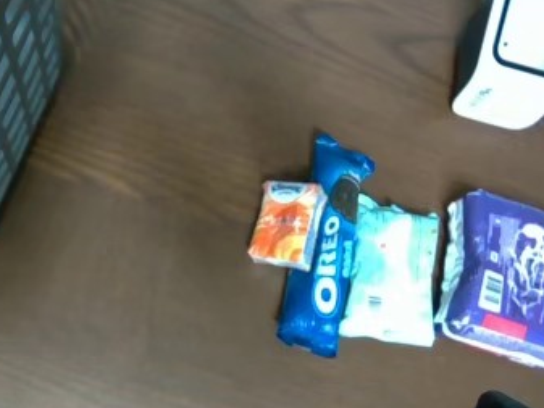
Input: What's the distance from my viewpoint to the spot at pixel (401,44)? In inches, please. Just the number.
Output: 23.0
Input: How far away from the viewer does the spot at pixel (100,54) sit? In inches, please. Just the number.
Output: 19.8
Input: Can you see whether the spot at pixel (267,242) or the spot at pixel (423,99) is farther from the camera?
Output: spot at pixel (423,99)
Input: What's the z-distance of the spot at pixel (71,362) from the camera? In inches, please. Just the number.
Output: 16.1
Input: Camera distance of the spot at pixel (242,321)? In inches, please. Just the number.
Output: 17.8
Input: camera to the spot at pixel (343,187) distance pls
In inches, please. Just the number.
Output: 18.6
